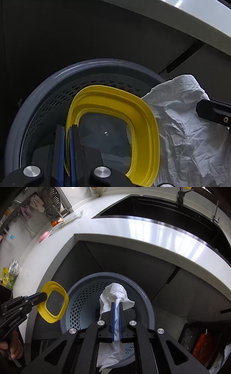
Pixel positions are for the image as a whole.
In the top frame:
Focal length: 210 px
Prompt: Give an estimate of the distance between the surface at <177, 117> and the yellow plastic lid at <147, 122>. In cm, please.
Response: 6.4 centimeters

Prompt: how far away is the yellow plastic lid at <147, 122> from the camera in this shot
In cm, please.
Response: 15.9 centimeters

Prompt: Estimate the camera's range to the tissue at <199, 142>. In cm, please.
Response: 19.6 centimeters

